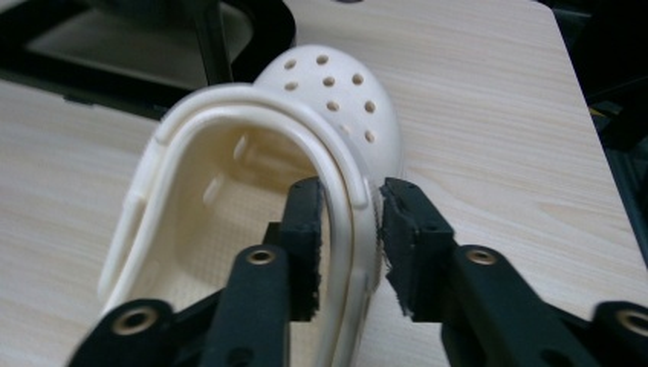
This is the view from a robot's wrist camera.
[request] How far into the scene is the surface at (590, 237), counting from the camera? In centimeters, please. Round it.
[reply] 21 centimeters
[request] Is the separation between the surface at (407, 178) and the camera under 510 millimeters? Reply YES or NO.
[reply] YES
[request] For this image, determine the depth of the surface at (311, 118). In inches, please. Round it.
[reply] 4 inches
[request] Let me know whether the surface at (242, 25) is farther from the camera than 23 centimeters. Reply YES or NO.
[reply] YES
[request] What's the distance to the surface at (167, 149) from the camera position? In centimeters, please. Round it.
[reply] 11 centimeters
